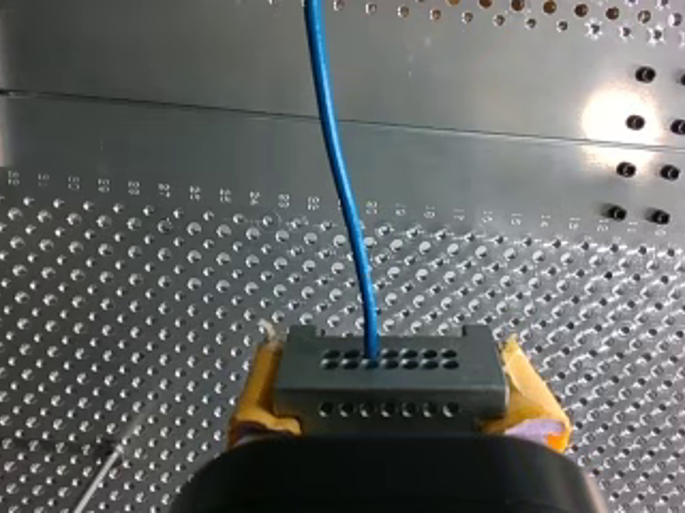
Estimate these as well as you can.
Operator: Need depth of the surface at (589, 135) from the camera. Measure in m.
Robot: 0.419
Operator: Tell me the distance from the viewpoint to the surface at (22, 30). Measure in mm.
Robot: 419
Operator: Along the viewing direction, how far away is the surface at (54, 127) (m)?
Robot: 0.434
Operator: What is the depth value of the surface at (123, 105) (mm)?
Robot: 429
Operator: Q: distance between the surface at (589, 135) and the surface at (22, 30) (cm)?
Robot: 36.6
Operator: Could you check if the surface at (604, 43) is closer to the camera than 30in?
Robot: yes
